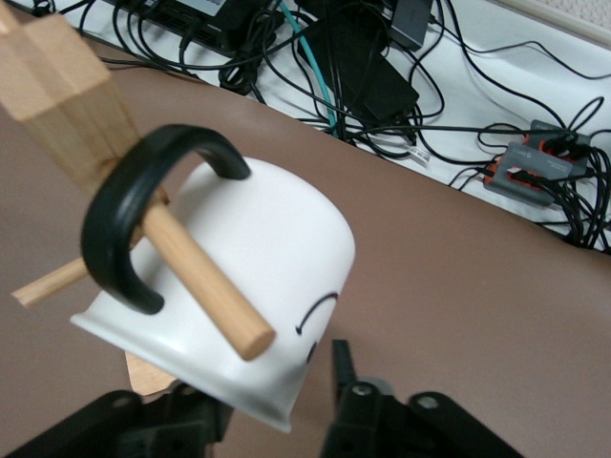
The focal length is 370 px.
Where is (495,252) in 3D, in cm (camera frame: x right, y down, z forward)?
(24.5, 2.5, 48.5)

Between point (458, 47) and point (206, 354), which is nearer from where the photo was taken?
point (206, 354)

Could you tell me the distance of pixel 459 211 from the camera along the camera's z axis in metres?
0.497

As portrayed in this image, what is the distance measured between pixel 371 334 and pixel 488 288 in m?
0.167

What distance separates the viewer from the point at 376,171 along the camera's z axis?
49.7cm

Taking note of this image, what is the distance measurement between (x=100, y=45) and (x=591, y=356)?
2.473 ft

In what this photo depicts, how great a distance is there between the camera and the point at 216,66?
479 mm

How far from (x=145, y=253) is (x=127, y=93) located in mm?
440

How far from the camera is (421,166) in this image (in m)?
0.524

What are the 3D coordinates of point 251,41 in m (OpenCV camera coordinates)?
(-0.079, -0.266, 0.510)

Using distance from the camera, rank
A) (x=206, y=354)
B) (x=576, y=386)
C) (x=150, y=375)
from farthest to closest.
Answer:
(x=576, y=386), (x=150, y=375), (x=206, y=354)

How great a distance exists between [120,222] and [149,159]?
1.9cm

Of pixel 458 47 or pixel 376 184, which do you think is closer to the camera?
pixel 376 184

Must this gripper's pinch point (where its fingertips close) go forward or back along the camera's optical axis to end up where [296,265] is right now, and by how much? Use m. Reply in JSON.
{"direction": "back", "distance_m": 0.036}

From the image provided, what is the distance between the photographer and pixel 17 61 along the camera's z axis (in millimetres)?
91

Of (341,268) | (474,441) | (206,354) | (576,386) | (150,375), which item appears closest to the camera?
(474,441)

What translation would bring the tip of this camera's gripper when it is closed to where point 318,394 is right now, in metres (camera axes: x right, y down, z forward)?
(0.021, 0.110, 0.229)

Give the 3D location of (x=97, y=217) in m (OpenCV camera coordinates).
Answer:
(-0.055, -0.004, 0.096)

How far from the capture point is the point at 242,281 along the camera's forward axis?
0.118 metres

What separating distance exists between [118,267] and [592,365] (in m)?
0.557

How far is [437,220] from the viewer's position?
0.487m

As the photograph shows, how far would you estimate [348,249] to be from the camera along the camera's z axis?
0.147 meters

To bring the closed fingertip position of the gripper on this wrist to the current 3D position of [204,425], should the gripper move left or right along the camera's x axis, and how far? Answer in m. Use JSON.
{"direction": "left", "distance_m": 0.018}

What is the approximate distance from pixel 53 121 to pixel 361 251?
15.35 inches

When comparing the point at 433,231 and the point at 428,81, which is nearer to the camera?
the point at 433,231

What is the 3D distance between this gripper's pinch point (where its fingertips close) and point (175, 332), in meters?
0.066

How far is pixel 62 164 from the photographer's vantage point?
10.6cm
